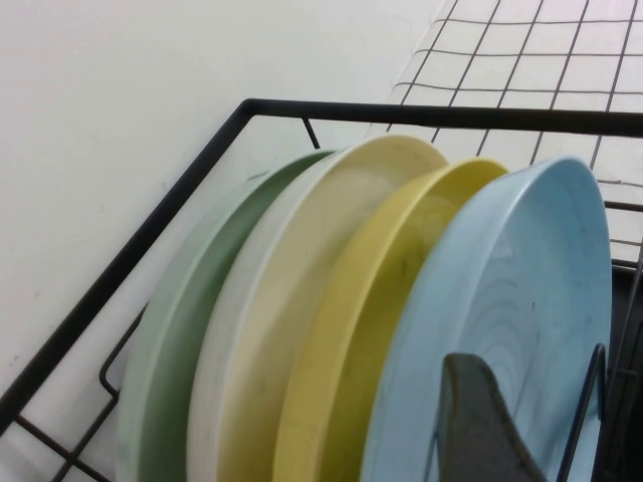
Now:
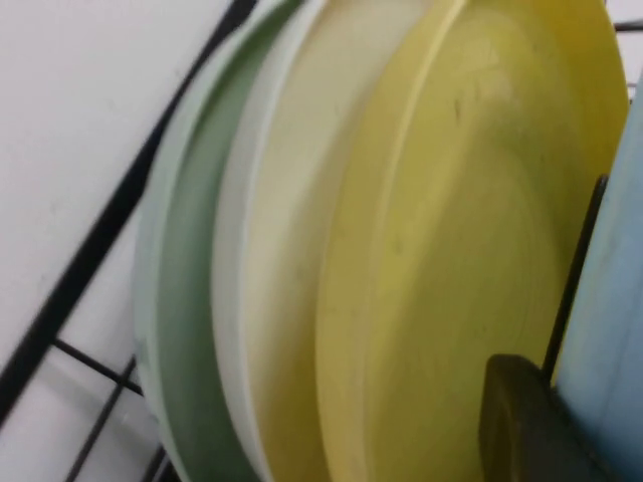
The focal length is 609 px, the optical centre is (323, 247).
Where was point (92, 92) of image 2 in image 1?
[88, 197]
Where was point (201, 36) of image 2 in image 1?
[187, 155]
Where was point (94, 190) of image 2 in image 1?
[75, 281]
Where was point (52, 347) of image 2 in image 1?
[13, 422]
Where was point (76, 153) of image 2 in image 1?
[65, 248]
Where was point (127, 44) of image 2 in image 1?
[123, 158]
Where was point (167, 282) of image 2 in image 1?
[155, 393]
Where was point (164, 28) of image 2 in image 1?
[157, 146]
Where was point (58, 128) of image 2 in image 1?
[53, 226]
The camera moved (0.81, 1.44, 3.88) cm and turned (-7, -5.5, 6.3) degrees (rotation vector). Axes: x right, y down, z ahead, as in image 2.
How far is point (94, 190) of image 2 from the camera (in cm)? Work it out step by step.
Match in image 1: (75, 281)
Lens distortion: small
Corrected for the turn = (75, 281) rotated by (7, 5.5, -6.3) degrees = (142, 230)
Parallax in x = 142 − 94 = 48 px
Pixels from centre = 142 − 323 = -181 px
Depth = (focal length × move right − pixels from centre × move ahead) ÷ parallax = (609 × 0.81 − (-181) × 3.88) ÷ 48 = (493.29 − (-702.28)) ÷ 48 = 1195.57 ÷ 48 = 24.9 cm
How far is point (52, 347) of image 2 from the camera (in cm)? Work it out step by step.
Match in image 1: (13, 422)
Lens distortion: small
Corrected for the turn = (13, 422) rotated by (7, 5.5, -6.3) degrees = (106, 366)
Parallax in x = 106 − 52 = 54 px
Pixels from centre = 106 − 323 = -217 px
Depth = (focal length × move right − pixels from centre × move ahead) ÷ parallax = (609 × 0.81 − (-217) × 3.88) ÷ 54 = (493.29 − (-841.96)) ÷ 54 = 1335.25 ÷ 54 = 24.7 cm
